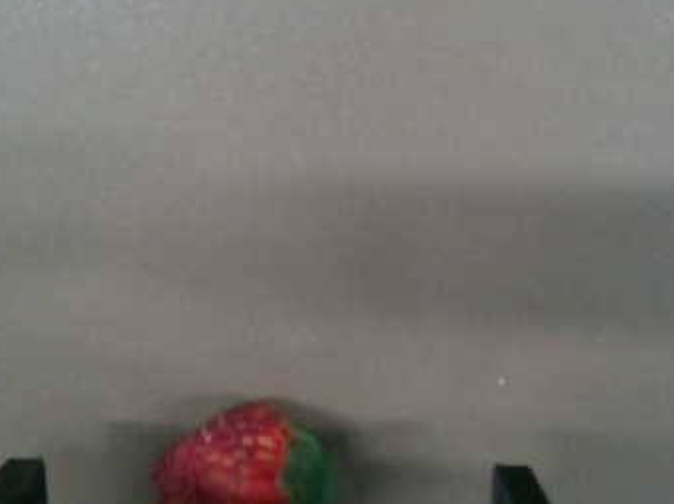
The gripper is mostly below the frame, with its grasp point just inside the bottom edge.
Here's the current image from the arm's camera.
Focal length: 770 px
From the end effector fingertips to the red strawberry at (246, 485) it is 0.3 inches.
